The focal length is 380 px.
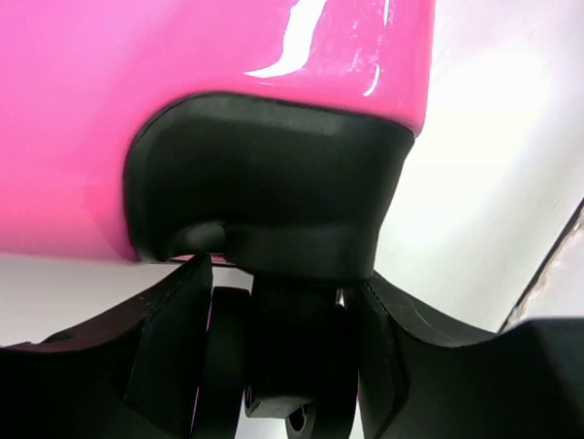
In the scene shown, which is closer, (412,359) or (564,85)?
(412,359)

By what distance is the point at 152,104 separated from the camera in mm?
87

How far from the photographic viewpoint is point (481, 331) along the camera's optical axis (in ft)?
0.241

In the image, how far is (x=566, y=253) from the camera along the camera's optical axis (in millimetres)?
310

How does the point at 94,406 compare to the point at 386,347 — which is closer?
the point at 94,406

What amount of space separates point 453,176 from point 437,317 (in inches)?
9.72

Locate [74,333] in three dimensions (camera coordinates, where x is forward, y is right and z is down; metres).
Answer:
(0.076, -0.044, 0.023)

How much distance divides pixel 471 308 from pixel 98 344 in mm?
311

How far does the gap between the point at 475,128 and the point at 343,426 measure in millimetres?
268

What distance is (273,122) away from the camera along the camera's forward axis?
0.090 m

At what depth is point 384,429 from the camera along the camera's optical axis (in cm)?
8.6

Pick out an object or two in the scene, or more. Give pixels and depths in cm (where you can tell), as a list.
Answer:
- pink shell (175, 41)
- black wheel (300, 372): 11.1 cm

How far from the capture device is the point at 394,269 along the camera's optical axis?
0.306m

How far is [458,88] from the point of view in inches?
11.77

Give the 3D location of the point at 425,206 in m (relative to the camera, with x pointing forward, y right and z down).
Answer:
(0.304, 0.108, -0.011)

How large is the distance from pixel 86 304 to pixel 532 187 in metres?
0.374

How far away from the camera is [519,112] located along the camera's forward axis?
0.303 m

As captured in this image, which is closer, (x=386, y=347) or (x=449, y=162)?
(x=386, y=347)
